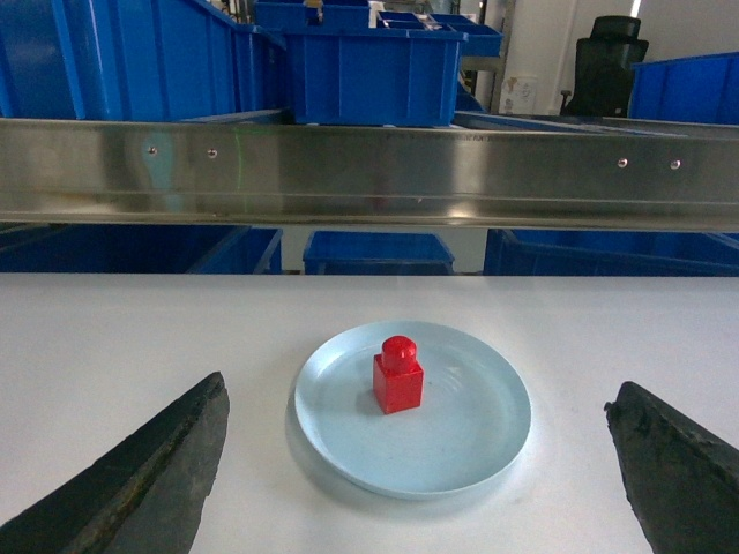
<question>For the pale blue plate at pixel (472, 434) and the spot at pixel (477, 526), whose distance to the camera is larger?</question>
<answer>the pale blue plate at pixel (472, 434)</answer>
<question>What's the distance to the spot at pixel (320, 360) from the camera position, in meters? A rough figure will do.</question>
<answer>0.40 m</answer>
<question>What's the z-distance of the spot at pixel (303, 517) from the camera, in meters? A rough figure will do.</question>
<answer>0.29 m</answer>
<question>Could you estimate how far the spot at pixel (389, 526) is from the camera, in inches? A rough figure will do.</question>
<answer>11 in</answer>
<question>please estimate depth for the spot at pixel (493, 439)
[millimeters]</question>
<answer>340 mm</answer>
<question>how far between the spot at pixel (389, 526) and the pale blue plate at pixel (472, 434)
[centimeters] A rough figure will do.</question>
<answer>10 cm</answer>
